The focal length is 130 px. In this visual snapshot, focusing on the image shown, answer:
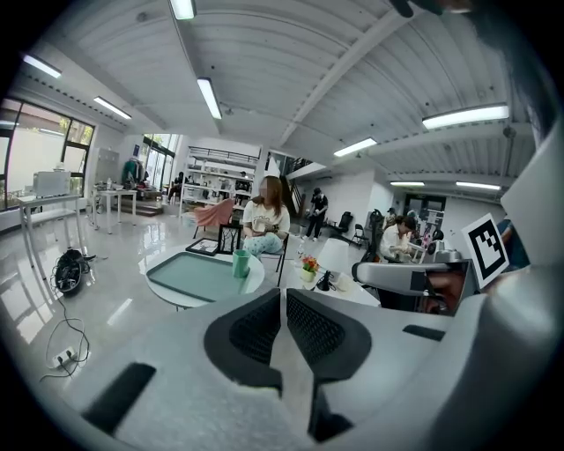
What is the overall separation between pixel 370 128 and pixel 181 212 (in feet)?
16.015

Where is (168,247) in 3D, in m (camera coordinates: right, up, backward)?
(-1.801, -0.363, -1.741)

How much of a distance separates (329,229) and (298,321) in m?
5.281

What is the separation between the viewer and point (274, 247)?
115.9 cm

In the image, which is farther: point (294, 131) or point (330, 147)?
point (330, 147)

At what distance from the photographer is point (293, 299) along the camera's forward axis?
0.094 metres

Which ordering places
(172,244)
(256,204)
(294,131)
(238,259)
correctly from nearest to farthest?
1. (238,259)
2. (256,204)
3. (172,244)
4. (294,131)

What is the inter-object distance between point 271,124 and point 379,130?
94.94 inches

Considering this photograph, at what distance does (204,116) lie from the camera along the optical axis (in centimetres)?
239.4

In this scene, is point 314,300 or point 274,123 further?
point 274,123

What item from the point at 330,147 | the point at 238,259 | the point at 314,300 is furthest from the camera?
the point at 330,147

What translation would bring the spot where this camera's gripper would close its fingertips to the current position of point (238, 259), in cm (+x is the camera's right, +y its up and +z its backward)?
(-16.0, -7.0, -33.8)

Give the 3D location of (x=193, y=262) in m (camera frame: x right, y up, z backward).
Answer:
(-0.368, -0.161, -0.486)

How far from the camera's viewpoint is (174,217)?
3224 millimetres

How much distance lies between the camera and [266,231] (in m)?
1.103

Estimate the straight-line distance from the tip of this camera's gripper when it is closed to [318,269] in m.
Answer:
0.911

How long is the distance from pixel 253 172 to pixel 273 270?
10.020ft

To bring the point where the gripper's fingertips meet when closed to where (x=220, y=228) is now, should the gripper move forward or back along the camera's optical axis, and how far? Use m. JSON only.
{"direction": "forward", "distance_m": 0.521}

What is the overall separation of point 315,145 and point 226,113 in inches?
100.27

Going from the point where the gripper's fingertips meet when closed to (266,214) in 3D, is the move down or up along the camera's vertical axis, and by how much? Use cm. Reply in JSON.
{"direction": "up", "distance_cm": 14.8}

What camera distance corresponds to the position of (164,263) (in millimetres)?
403

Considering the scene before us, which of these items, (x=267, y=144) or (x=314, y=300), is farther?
(x=267, y=144)

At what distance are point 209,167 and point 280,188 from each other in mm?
2932

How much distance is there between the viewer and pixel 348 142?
112.56 inches

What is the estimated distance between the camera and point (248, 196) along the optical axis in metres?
3.683

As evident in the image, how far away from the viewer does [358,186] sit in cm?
433.4

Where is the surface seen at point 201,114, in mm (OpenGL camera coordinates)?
(-1875, 2570, -2307)
